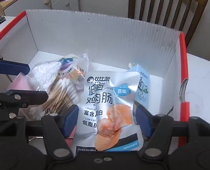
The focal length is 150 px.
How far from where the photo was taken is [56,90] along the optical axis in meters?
0.210

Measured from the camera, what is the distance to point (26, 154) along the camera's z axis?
0.053 metres

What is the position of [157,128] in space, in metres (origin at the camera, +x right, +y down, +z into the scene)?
(0.028, 0.024, 0.079)

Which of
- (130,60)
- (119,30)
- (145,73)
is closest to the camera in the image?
(119,30)

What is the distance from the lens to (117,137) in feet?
0.434

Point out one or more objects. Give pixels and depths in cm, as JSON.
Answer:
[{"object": "pale blue carton", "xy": [142, 88], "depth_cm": 22.3}, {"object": "silver sausage pouch", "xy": [109, 109], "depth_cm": 14.7}, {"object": "counter", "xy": [207, 88], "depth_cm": 26.4}]

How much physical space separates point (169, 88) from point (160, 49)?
0.063m

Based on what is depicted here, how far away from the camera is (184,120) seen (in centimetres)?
12.2

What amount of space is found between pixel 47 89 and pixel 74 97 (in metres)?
0.041

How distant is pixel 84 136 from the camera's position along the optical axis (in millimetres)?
140

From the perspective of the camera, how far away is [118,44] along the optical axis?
0.246m

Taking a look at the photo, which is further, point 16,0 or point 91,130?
point 16,0

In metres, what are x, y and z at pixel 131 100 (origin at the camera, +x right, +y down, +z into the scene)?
(0.026, 0.016, 0.155)

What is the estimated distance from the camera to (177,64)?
186mm

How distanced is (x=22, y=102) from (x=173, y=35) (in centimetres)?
21.0

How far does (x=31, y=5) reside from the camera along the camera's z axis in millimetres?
575

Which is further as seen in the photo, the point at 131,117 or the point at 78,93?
the point at 78,93

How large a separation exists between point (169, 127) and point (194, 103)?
0.211 metres
